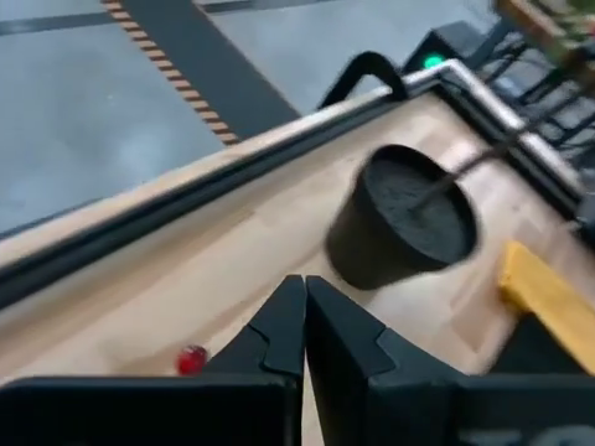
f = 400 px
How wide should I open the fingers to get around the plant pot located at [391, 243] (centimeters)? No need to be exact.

13 cm

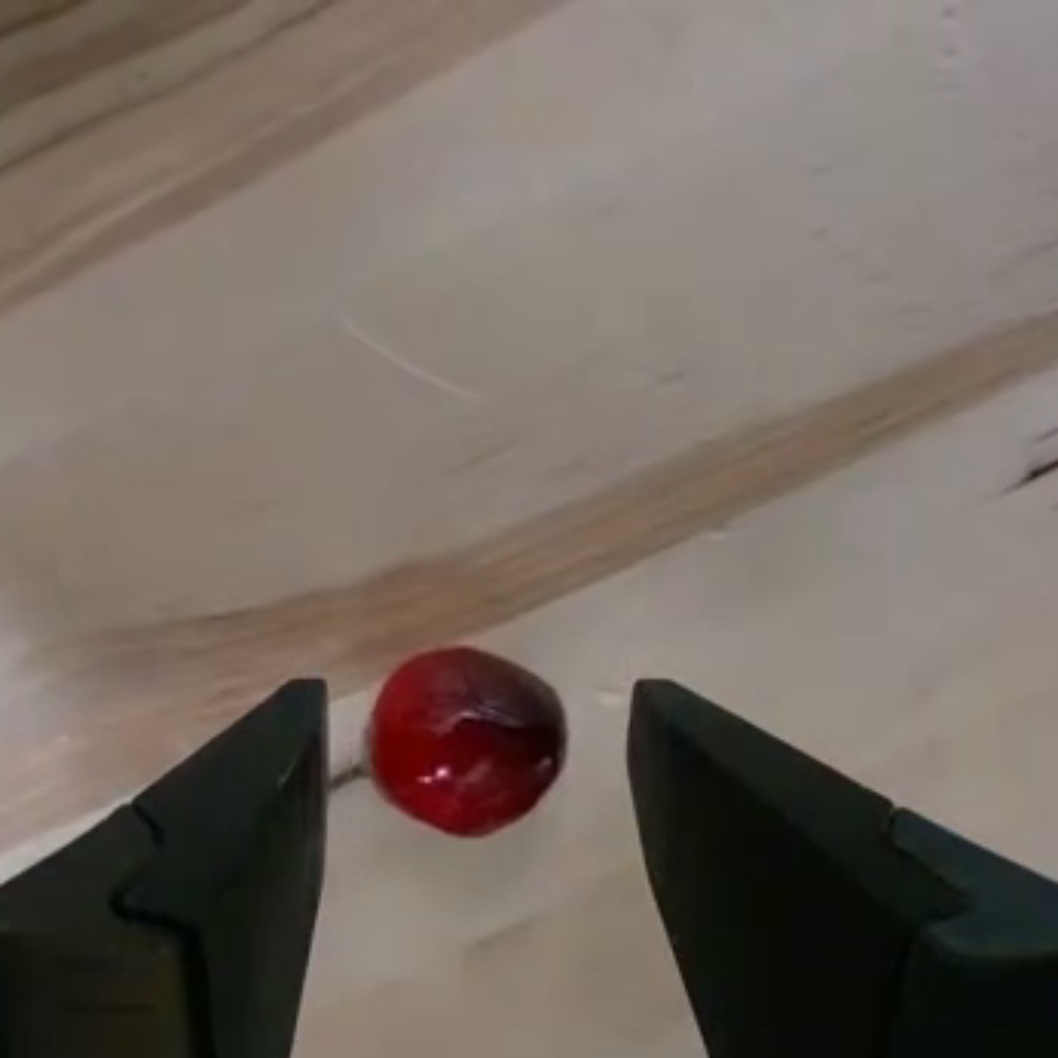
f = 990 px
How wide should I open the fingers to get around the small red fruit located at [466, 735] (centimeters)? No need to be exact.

2 cm

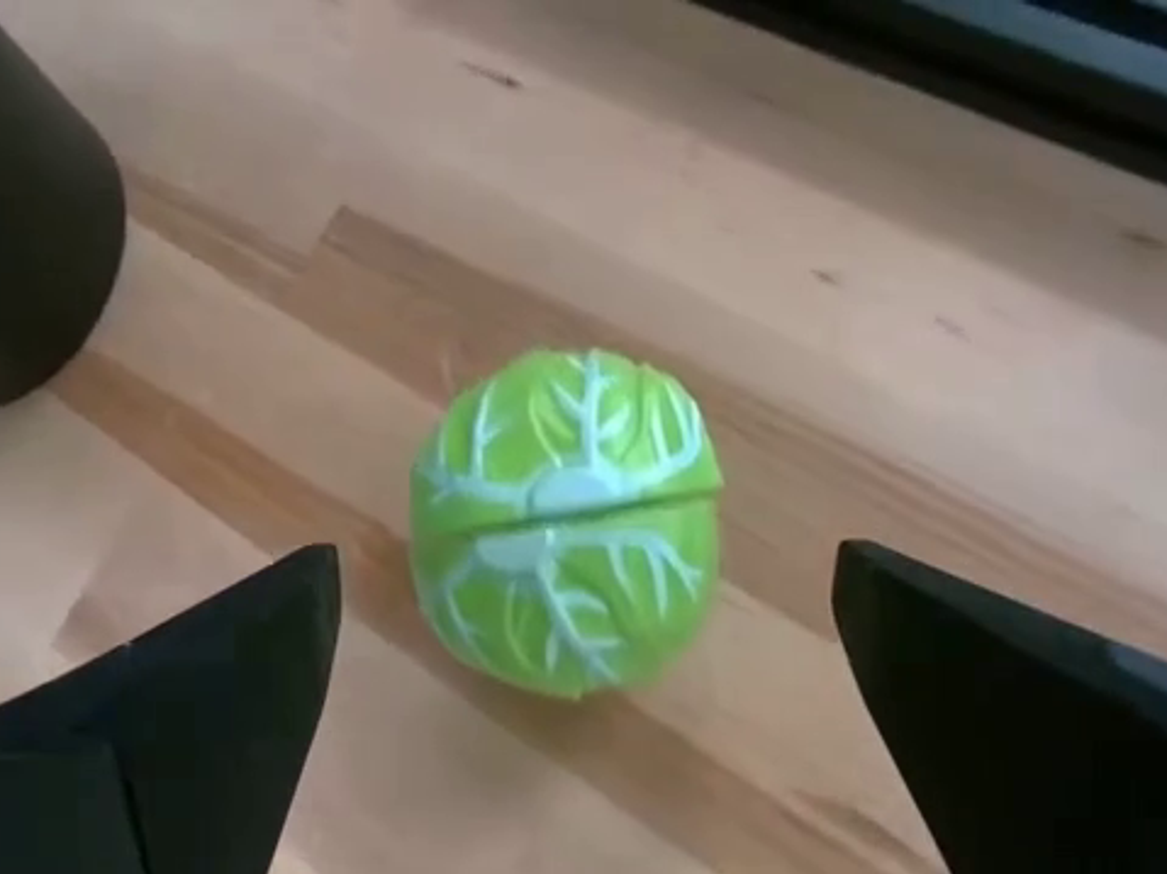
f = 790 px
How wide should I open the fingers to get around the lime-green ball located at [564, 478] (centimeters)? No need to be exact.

4 cm

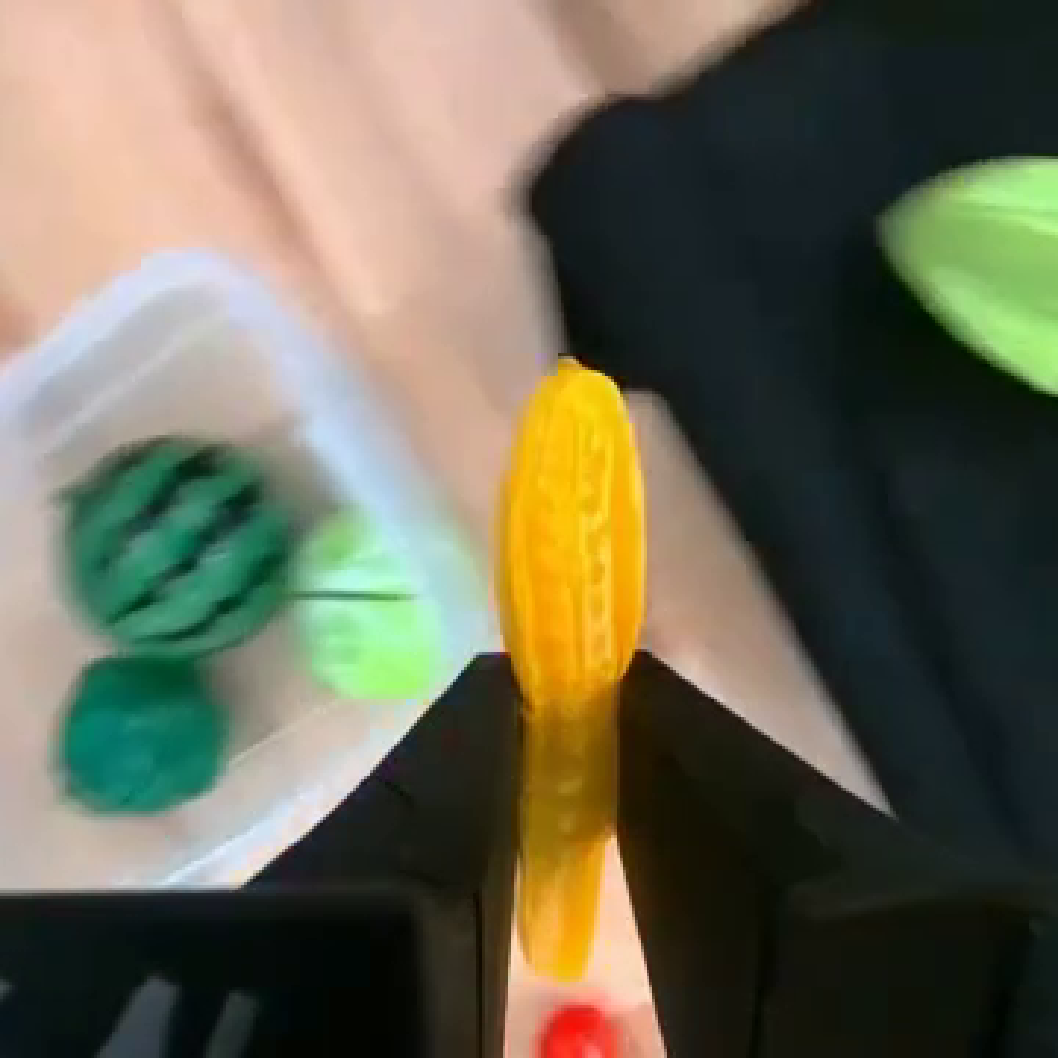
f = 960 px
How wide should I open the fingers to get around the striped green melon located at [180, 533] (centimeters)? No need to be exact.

5 cm

